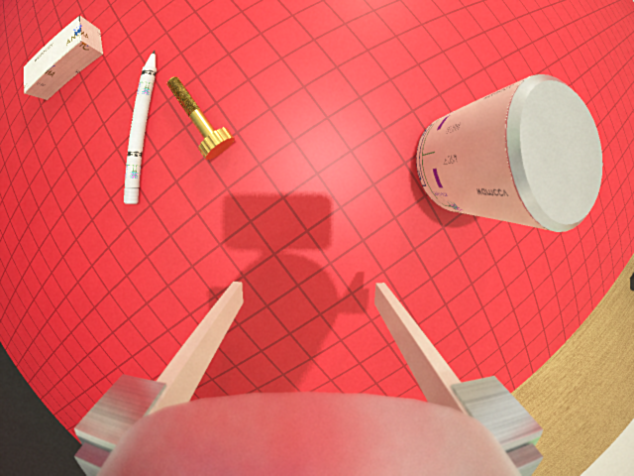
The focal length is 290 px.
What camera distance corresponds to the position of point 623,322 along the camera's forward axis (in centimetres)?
112.2

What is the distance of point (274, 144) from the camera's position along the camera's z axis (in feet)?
0.628

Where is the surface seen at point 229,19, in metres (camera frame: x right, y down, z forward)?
(-0.068, -0.169, 0.172)

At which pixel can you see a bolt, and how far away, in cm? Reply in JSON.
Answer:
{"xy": [213, 138], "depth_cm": 16.6}

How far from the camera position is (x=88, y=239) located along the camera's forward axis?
0.195 m

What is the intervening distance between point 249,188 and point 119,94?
142mm

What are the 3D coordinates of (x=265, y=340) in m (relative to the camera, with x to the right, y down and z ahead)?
(-0.040, 0.081, 0.215)

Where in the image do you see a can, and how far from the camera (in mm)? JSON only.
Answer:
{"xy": [516, 157], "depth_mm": 92}

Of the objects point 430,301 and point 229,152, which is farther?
point 430,301

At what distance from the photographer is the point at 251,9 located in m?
0.172

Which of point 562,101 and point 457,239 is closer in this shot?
point 562,101

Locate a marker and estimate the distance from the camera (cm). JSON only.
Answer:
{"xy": [139, 131], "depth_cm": 17.5}

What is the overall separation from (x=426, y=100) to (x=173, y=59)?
0.197 m

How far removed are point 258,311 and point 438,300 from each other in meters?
0.143

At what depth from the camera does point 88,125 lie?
7.04 inches

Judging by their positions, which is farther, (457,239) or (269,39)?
(457,239)

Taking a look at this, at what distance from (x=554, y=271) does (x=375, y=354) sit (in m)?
0.199

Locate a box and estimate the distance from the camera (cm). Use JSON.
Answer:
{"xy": [62, 59], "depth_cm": 13.8}

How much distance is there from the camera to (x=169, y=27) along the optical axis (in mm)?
170

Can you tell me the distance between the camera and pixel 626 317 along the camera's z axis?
44.03 inches

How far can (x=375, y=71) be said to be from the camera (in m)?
0.185
